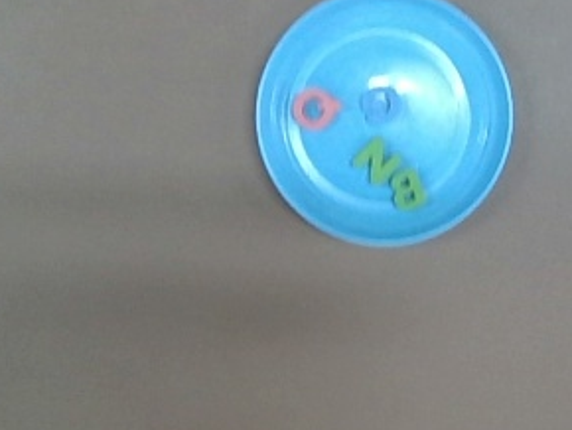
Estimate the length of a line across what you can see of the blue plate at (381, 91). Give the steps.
Real size ≈ 19.7 cm
Edge pixels: (257, 116), (511, 116)
Size in the image = 511 - 257 = 254 px
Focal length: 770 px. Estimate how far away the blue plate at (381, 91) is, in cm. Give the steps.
Depth = focal length × real size / size in the image = 770 × 19.7 / 254 = 59.7 cm
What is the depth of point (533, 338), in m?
0.64
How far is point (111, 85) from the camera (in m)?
0.61
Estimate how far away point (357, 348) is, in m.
0.63
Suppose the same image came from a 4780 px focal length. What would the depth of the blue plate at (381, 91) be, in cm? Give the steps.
Depth = focal length × real size / size in the image = 4780 × 19.7 / 254 = 370.7 cm
